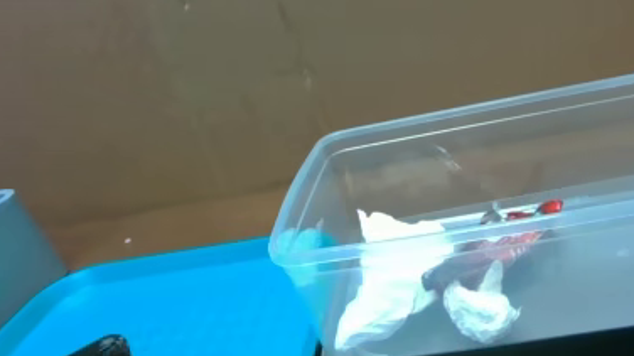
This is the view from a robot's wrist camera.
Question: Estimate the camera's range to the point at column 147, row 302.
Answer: ~51.5 centimeters.

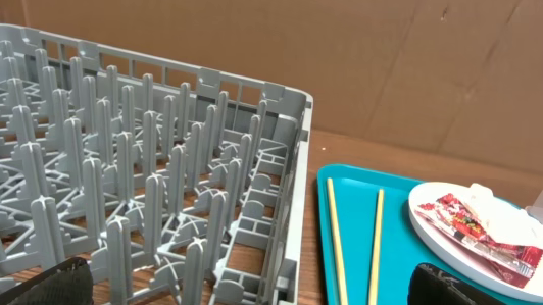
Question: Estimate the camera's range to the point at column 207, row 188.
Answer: ~37.9 centimeters.

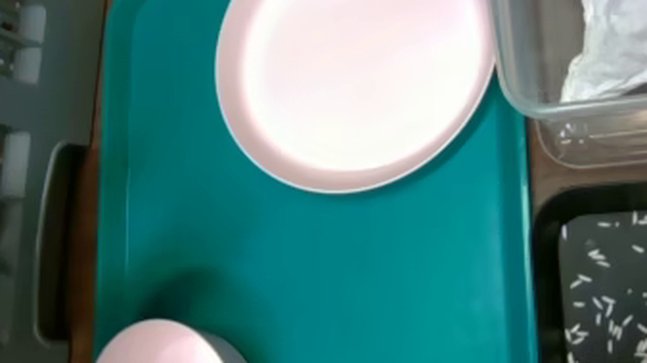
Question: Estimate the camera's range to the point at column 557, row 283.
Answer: ~33.3 centimeters.

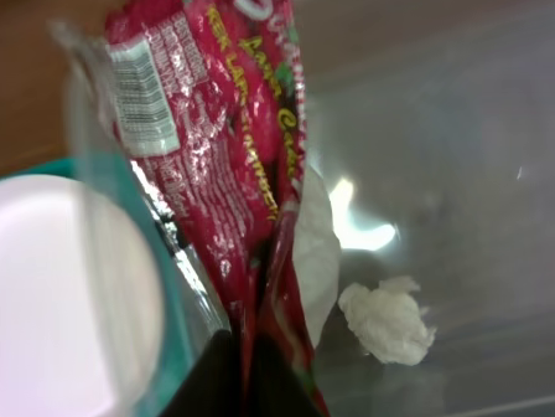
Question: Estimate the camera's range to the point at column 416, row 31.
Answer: ~25.9 centimeters.

